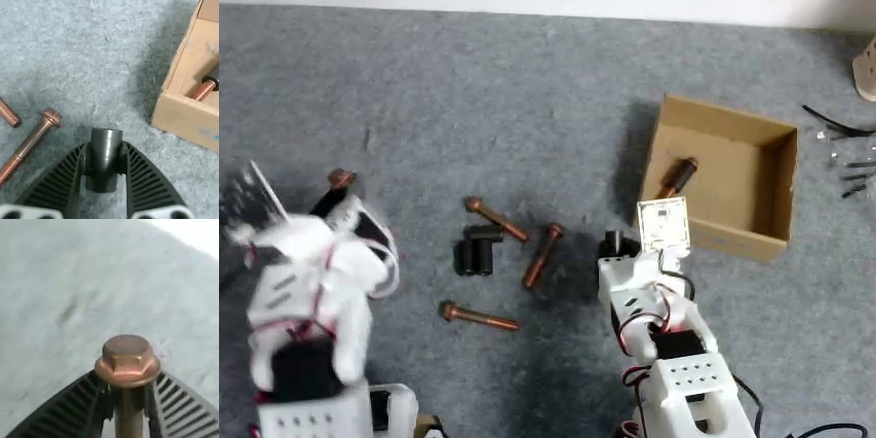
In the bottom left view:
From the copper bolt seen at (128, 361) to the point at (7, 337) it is 21.8 cm.
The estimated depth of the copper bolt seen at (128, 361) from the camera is 10.8 cm.
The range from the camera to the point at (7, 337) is 30.6 cm.
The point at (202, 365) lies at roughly 34.8 cm from the camera.
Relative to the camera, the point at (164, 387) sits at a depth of 10.6 cm.
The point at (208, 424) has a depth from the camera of 9.0 cm.
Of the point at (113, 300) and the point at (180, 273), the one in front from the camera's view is the point at (113, 300).
